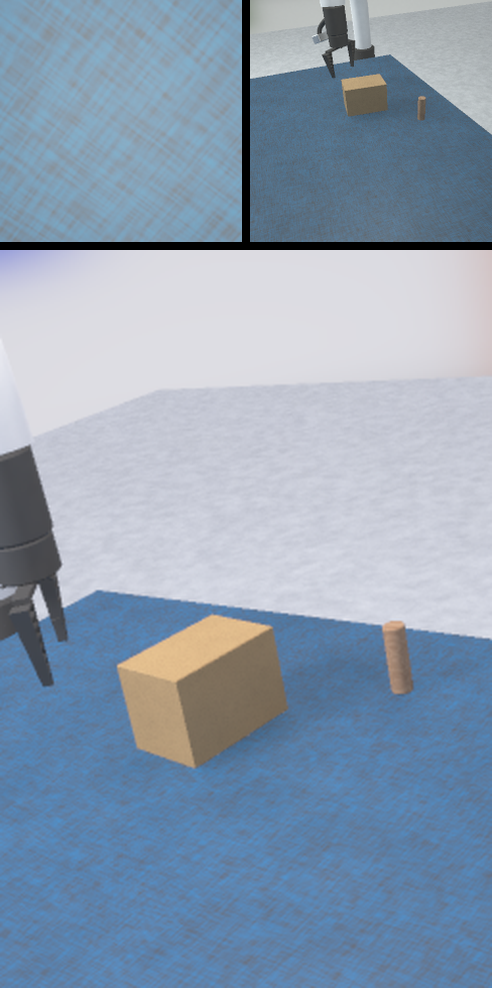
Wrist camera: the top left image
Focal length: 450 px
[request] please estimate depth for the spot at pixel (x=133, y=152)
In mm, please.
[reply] 139 mm
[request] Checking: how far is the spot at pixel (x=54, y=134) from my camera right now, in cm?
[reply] 14.0 cm
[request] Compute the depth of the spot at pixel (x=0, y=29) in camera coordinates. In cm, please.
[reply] 13.5 cm
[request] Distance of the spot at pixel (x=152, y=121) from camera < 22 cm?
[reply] yep
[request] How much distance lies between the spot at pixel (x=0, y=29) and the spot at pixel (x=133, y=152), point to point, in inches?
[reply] 2.0 in
